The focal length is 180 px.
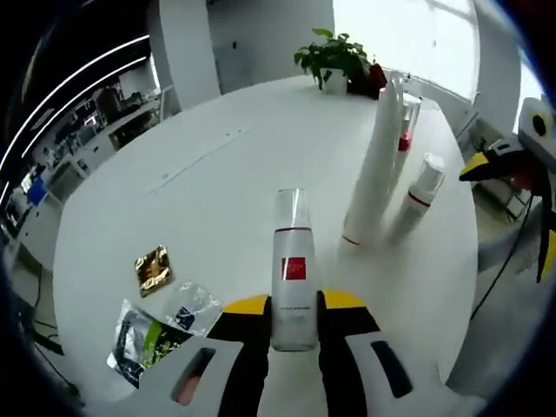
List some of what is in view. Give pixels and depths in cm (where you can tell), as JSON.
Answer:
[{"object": "clear cylindrical bottle", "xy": [294, 260]}, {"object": "potted plant", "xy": [334, 62], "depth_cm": 59.5}]

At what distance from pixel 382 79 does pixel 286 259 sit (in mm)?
1018

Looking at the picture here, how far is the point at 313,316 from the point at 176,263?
0.198 meters

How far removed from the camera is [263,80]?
2.437 m

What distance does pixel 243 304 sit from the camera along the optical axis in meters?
0.087

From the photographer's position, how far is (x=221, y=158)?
37.2 centimetres

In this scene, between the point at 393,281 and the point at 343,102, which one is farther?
the point at 343,102

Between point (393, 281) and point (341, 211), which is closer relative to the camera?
point (393, 281)

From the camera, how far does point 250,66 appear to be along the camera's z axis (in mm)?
2318

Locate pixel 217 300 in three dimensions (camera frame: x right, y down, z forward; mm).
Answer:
(-71, 102, 177)

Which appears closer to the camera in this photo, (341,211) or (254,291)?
(254,291)

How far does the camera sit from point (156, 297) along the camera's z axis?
174 millimetres

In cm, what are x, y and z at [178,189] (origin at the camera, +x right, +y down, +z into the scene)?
(-19.9, -3.5, 31.4)

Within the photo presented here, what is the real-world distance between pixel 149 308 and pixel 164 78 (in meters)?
2.971

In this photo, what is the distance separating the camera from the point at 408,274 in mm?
175

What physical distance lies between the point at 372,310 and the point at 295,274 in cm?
12.3

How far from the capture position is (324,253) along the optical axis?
210mm

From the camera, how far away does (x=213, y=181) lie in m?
0.320
